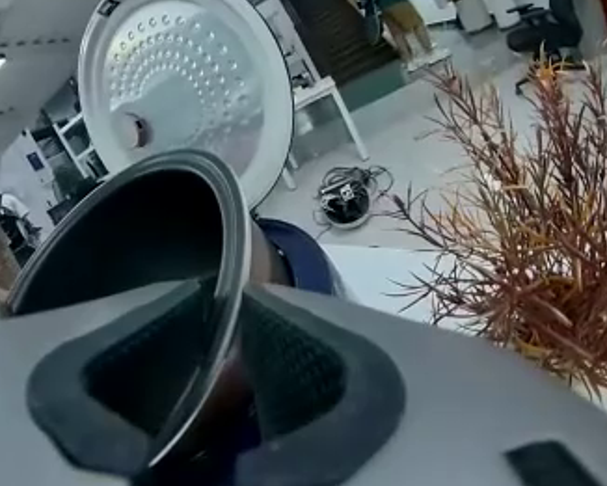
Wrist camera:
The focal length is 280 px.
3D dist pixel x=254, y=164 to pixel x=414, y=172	1.99 m
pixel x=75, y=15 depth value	1.67 m
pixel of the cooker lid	x=188, y=82
